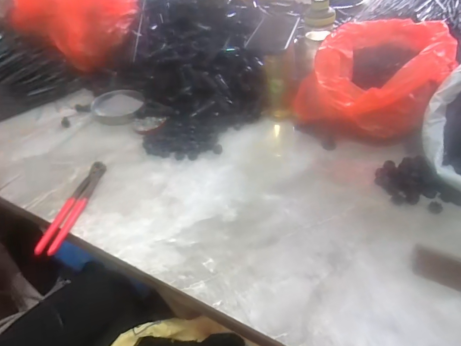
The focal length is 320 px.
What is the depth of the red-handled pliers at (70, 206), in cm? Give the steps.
Edge pixels: (101, 161), (41, 254)
True size across the line of sight ≈ 20.3 cm
Apparent size = √((101 − 41)² + (254 − 161)²) = 111 px
Distance = focal length × true size ÷ apparent size = 320 × 20.3 ÷ 111 = 58.5 cm
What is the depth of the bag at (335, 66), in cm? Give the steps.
Edge pixels: (303, 79), (445, 78)
True size across the line of sight ≈ 29.0 cm
Apparent size = √((445 − 303)² + (79 − 78)²) = 142 px
Distance = focal length × true size ÷ apparent size = 320 × 29.0 ÷ 142 = 65.4 cm
